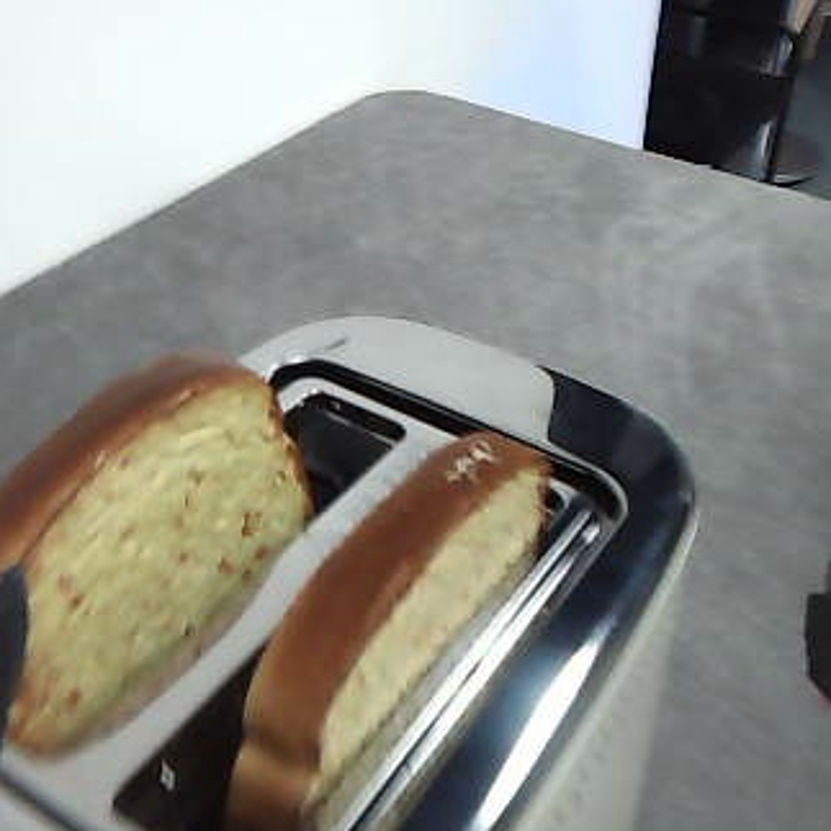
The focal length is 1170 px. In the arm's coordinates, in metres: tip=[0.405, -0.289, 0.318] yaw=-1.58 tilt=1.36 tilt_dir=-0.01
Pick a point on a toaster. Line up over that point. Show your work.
Toaster: at (600, 603)
Going straight down, the gripper lands: below the image
Gap right in the image ~ 0.044 m
Gap up in the image ~ 0.122 m
Image right, in the arm's axes = (cos(yaw), sin(yaw)) = (cos(-1.58), sin(-1.58)) = (-0.009, -1.000)
Image up, in the arm's axes = (-sin(yaw), cos(yaw)) = (1.000, -0.009)
Move = gap right * image right + gap up * image up = 0.044 * (-0.009, -1.000) + 0.122 * (1.000, -0.009) = (0.122, -0.045) m
Target = tip + move = (0.405, -0.289) + (0.122, -0.045) = (0.527, -0.334) m
Length of the move = sqrt(0.122**2 + (-0.045)**2) = 0.130 m
Already lined up (within 0.02 m)? 0.130 >= 0.02, so no
